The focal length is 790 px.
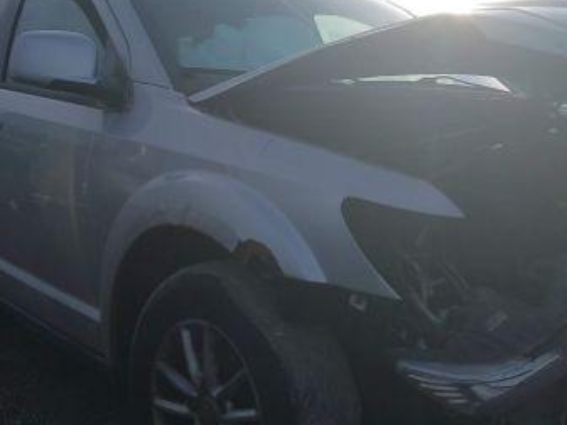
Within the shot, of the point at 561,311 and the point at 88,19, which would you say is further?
the point at 88,19

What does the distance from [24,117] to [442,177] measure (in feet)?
6.08

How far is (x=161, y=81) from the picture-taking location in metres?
2.76

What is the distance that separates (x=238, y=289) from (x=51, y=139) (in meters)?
1.28

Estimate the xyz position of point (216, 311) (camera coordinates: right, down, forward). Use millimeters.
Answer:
(-193, 286, 2298)

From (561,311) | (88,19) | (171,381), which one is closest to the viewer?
(561,311)

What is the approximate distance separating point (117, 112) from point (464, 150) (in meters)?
1.23

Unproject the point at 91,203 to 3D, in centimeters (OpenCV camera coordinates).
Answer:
(-70, -3, 290)

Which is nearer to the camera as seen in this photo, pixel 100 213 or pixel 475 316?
pixel 475 316

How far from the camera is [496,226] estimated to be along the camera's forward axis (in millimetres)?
2409

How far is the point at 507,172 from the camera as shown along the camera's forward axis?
257 cm

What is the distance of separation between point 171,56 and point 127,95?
0.21 m

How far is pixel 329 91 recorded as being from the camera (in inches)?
109

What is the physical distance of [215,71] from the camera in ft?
9.57

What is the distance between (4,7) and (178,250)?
1.91 meters

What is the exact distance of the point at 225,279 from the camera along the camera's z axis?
7.57 ft

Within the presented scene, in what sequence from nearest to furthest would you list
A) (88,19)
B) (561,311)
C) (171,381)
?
(561,311)
(171,381)
(88,19)

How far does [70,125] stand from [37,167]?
280 mm

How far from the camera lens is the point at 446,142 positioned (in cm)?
264

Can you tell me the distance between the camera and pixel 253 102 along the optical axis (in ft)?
8.28

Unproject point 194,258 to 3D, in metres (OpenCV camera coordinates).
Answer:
(-0.29, 0.15, 2.58)

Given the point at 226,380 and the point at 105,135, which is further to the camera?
the point at 105,135

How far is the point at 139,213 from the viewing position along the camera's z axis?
8.58 ft
